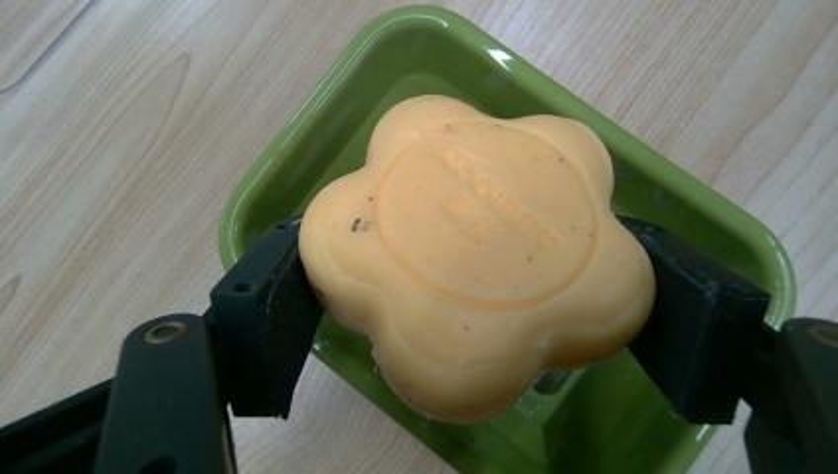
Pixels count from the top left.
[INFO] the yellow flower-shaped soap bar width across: 5.1 centimetres
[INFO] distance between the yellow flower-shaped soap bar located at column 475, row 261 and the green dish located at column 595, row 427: 8.0 centimetres
